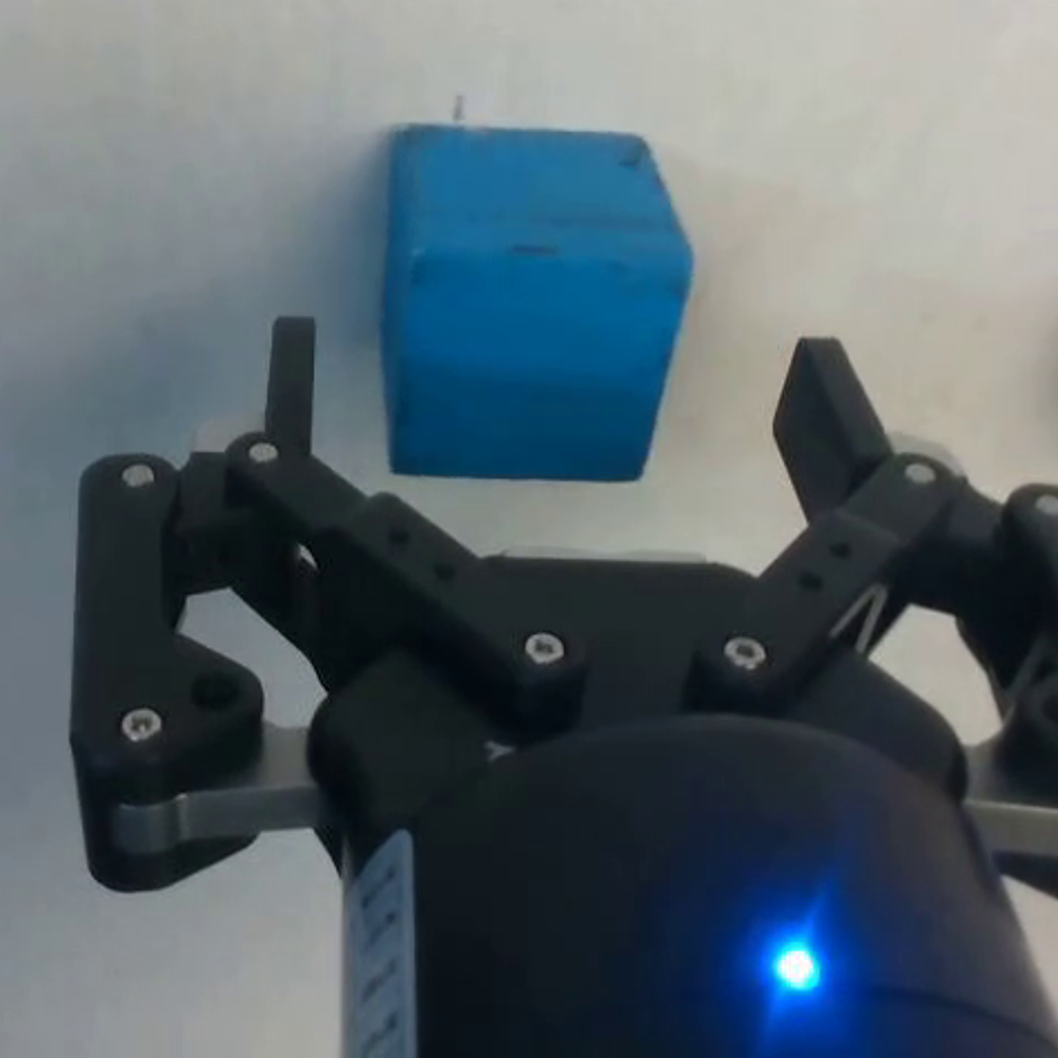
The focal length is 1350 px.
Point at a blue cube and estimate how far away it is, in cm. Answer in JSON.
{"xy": [542, 255], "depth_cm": 23.0}
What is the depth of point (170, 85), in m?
0.258
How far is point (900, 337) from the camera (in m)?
0.304
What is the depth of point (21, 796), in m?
0.395
